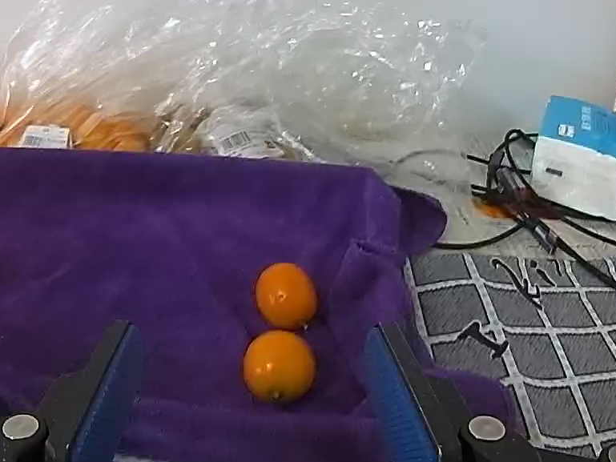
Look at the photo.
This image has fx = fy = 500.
farther item, the round orange at <276, 359> vs the purple towel: purple towel
width of the round orange at <276, 359> in scene (mm): 32
